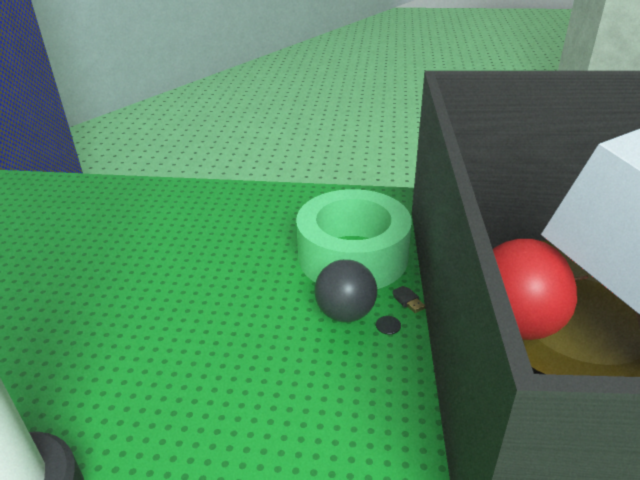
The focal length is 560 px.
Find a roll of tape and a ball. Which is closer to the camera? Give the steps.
Roll of tape: pixel (354, 221), depth ≈ 61.1 cm
Ball: pixel (345, 290), depth ≈ 47.5 cm
Comparison: 47.5 < 61.1
Closer to the camera: ball
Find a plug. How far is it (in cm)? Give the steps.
Location: (408, 299)
Opposite edges: (398, 288), (420, 310)
Size in the image = √((420 − 398)² + (310 − 288)²) = 31 px
Actual size ≈ 3.1 cm
Depth = focal length × actual size ÷ size in the image = 560 × 3.1 ÷ 31 = 56.0 cm
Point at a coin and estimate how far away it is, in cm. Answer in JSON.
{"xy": [388, 325], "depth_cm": 50.3}
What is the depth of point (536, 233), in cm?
61.4
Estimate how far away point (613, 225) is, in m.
0.39
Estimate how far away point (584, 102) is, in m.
0.56
